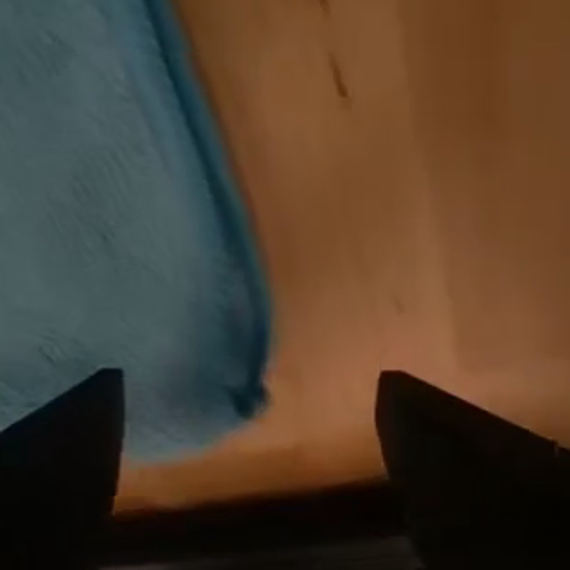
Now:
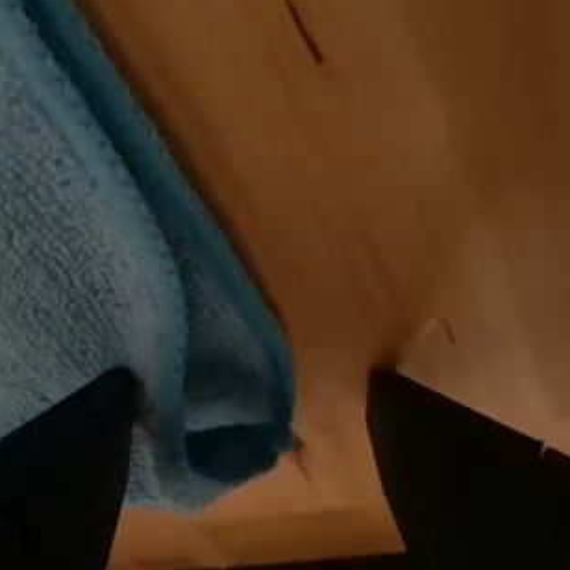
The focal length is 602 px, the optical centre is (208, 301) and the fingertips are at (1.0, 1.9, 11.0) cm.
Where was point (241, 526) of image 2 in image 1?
[195, 466]
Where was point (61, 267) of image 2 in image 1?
[118, 238]
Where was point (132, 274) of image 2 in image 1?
[179, 252]
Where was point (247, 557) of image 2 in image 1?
[195, 496]
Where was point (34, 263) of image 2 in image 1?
[94, 232]
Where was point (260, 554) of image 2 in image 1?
[208, 492]
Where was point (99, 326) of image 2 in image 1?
[138, 286]
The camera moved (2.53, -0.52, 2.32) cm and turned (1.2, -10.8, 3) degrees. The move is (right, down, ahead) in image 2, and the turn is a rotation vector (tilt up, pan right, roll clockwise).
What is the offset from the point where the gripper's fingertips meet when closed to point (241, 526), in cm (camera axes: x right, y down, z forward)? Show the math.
In image 1: (195, 466)
Lens distortion: small
With the camera's turn undone = (195, 466) rotated by (-1.2, 10.8, -3) degrees = (319, 480)
Disparity in x = 319 - 241 = 78 px
Pixels from centre = 319 - 208 = 111 px
Depth = (focal length × move right - pixels from centre × move ahead) / disparity = (602 × 2.53 - 111 × 2.32) / 78 = (1523.06 - 257.52) / 78 = 1265.54 / 78 = 16.2 cm
Right of the camera = (x - centre x) × depth / focal length = (241 - 208) × 16.2 / 602 = 0.9 cm
Down from the camera = (y - centre y) × depth / focal length = (526 - 301) × 16.2 / 602 = 6.1 cm
From the fingertips = (right, down, depth) - fingertips = (0.9, 6.1, 16.2) - (1.0, 1.9, 11.0) = (-0.1, 4.2, 5.2) cm
Between the fingers? no
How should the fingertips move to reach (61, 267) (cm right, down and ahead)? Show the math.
In image 1: (118, 238)
Lens distortion: small
With the camera's turn undone = (118, 238) rotated by (-1.2, 10.8, -3) degrees = (229, 253)
Disparity in x = 229 - 61 = 168 px
Pixels from centre = 229 - 208 = 21 px
Depth = (focal length × move right - pixels from centre × move ahead) / disparity = (602 × 2.53 - 21 × 2.32) / 168 = (1523.06 - 48.72) / 168 = 1474.34 / 168 = 8.8 cm
Right of the camera = (x - centre x) × depth / focal length = (61 - 208) × 8.8 / 602 = -2.1 cm
Down from the camera = (y - centre y) × depth / focal length = (267 - 301) × 8.8 / 602 = -0.5 cm
From the fingertips = (right, down, depth) - fingertips = (-2.1, -0.5, 8.8) - (1.0, 1.9, 11.0) = (-3.1, -2.4, -2.2) cm
Between the fingers? no
